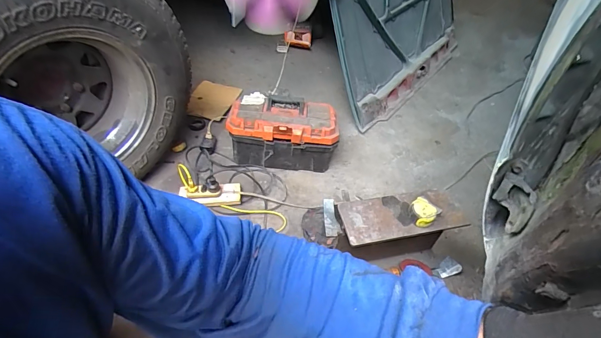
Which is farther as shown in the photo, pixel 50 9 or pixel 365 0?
pixel 365 0

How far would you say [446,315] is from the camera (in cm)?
24.7

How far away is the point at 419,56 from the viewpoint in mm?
1923

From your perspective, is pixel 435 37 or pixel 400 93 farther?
pixel 435 37

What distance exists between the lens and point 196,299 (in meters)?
0.30

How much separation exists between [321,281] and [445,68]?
217.3cm

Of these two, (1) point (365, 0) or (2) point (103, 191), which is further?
(1) point (365, 0)

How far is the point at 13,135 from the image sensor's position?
21.1 cm

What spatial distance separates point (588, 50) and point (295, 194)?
3.149ft

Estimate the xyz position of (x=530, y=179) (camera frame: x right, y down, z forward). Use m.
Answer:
(0.369, 0.016, 0.557)

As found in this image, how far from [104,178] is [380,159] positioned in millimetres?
1302

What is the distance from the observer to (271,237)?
1.146 feet

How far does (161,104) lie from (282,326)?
3.070ft

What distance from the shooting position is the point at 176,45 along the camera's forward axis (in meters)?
1.02

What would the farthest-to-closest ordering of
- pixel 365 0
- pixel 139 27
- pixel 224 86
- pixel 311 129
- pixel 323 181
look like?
pixel 224 86, pixel 365 0, pixel 323 181, pixel 311 129, pixel 139 27

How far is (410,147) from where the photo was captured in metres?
1.54

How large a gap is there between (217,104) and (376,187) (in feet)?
2.56

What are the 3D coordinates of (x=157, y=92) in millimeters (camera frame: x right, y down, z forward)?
(-428, -229, 1039)

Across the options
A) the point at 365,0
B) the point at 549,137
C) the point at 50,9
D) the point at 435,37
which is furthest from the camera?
the point at 435,37

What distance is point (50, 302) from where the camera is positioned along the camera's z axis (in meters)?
0.23

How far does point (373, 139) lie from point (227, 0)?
815 mm

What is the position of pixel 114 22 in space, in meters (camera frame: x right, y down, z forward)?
(-0.443, -0.350, 0.830)

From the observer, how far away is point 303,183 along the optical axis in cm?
131.4
